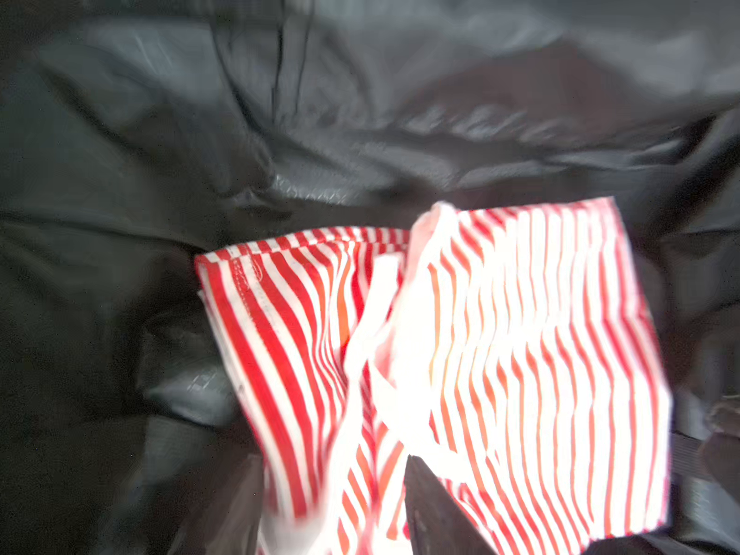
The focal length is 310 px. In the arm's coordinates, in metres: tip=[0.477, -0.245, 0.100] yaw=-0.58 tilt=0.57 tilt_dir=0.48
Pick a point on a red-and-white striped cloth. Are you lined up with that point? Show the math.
Red-and-white striped cloth: pixel (459, 343)
Where the gripper would land: (314, 442)
Gap right in the picture ≈ 0.081 m
Gap up in the picture ≈ 0.028 m
Picture right, in the arm's axes = (cos(yaw), sin(yaw)) = (cos(-0.58), sin(-0.58)) = (0.836, -0.548)
Picture up, in the arm's axes = (-sin(yaw), cos(yaw)) = (0.548, 0.836)
Move = gap right · picture right + gap up · picture up = 0.081 · (0.836, -0.548) + 0.028 · (0.548, 0.836) = (0.083, -0.021) m
Target = tip + move = (0.477, -0.245) + (0.083, -0.021) = (0.560, -0.266) m
Length of the move = √(0.083² + (-0.021)²) = 0.086 m
Lined up (within 0.02 m)? 0.086 ≥ 0.02, so no
